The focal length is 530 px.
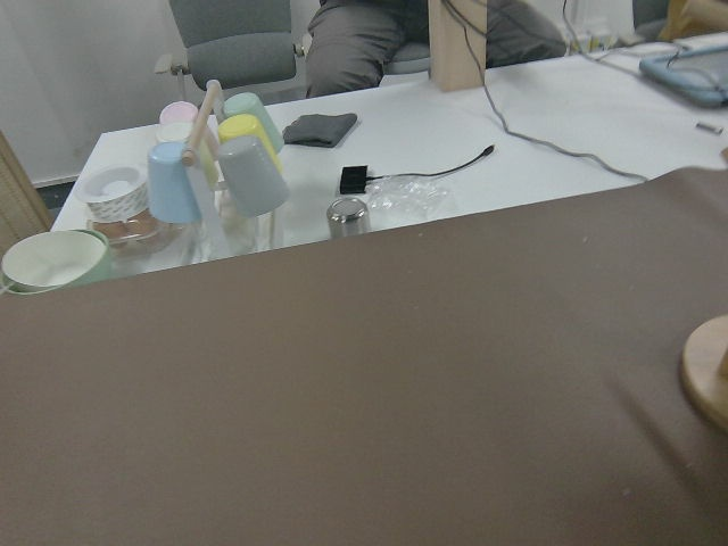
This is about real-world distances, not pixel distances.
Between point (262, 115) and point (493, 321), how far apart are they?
49.8 cm

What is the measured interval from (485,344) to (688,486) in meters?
0.166

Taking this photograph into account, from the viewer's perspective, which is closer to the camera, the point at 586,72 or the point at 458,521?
the point at 458,521

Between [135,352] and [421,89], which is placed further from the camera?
[421,89]

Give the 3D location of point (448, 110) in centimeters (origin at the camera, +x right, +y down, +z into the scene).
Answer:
(16.4, -32.1, 102.9)

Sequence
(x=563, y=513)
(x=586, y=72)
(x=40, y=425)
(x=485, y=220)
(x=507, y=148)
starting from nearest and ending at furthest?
(x=563, y=513)
(x=40, y=425)
(x=485, y=220)
(x=507, y=148)
(x=586, y=72)

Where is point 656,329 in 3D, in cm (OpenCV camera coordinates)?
(23.5, 4.3, 42.4)

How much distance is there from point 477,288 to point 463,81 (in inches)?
28.94

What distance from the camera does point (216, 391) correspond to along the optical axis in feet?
1.401

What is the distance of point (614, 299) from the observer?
457 mm

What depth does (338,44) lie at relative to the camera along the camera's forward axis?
1263 millimetres

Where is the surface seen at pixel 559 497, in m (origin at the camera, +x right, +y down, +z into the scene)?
(0.120, 0.137, 0.327)

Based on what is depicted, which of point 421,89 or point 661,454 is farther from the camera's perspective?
point 421,89

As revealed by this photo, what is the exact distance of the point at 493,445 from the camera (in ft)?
1.183

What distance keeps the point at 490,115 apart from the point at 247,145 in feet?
1.754

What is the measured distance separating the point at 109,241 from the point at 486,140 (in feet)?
2.054

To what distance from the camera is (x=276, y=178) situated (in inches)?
27.09

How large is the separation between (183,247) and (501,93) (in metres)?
0.685

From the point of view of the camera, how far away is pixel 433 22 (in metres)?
1.069

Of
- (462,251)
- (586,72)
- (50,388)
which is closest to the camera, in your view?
(50,388)

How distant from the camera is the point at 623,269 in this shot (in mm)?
489

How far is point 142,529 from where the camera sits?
1.115 ft

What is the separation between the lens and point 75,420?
423 mm
